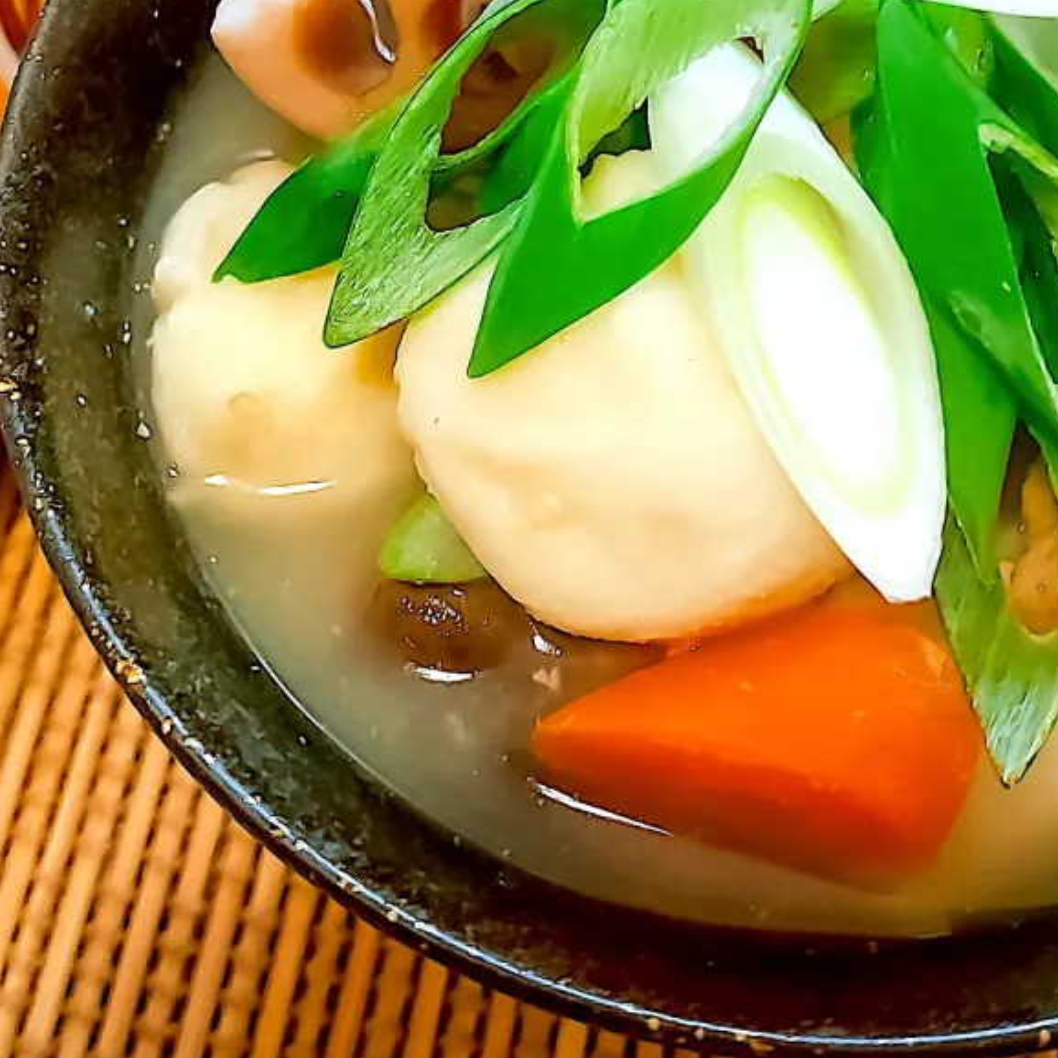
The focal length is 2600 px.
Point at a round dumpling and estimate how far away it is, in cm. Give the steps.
Location: (612, 460)
Edges: (432, 306), (791, 603)
Apparent size = √((791 − 432)² + (603 − 306)²) = 466 px
True size ≈ 3.9 cm
Depth = focal length × true size / apparent size = 2600 × 3.9 / 466 = 21.8 cm
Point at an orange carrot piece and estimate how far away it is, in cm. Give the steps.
Location: (784, 744)
Edges: (535, 744), (978, 744)
Apparent size = 978 − 535 = 443 px
True size ≈ 3.7 cm
Depth = focal length × true size / apparent size = 2600 × 3.7 / 443 = 21.7 cm
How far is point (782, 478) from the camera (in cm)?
21.2
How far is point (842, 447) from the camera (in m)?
0.21
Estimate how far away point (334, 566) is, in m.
0.24
